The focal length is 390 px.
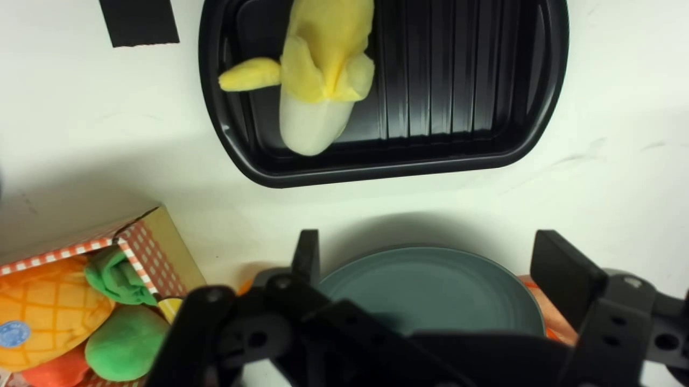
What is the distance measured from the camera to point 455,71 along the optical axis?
30.1 centimetres

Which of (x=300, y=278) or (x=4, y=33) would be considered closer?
(x=300, y=278)

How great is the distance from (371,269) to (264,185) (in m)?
0.13

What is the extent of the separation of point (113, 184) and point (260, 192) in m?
0.12

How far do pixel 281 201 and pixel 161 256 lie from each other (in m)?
0.10

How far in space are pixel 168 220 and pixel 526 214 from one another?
1.047 ft

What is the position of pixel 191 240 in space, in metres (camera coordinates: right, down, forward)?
(-0.143, 0.042, 0.365)

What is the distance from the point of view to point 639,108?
1.049ft

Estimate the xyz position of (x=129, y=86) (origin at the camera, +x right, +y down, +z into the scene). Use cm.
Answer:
(-16.8, -8.4, 30.7)

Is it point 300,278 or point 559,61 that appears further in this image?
point 559,61

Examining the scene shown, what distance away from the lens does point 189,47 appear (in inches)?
11.62

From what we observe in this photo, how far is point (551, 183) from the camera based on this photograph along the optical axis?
347mm

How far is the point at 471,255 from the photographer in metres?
0.34

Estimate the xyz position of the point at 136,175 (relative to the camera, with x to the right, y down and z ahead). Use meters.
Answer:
(-0.180, -0.017, 0.338)

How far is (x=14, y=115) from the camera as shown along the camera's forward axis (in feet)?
1.03

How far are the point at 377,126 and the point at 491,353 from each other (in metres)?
0.25

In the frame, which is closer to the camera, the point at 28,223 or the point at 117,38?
the point at 117,38

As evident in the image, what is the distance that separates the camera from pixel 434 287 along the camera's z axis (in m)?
0.39

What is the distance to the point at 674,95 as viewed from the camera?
31.6 centimetres

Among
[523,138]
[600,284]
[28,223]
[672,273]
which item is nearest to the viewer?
[600,284]

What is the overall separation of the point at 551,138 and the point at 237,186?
0.884 ft

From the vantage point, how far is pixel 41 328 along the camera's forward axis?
11.65 inches

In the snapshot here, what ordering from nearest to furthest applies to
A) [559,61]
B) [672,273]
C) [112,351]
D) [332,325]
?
[332,325], [559,61], [112,351], [672,273]
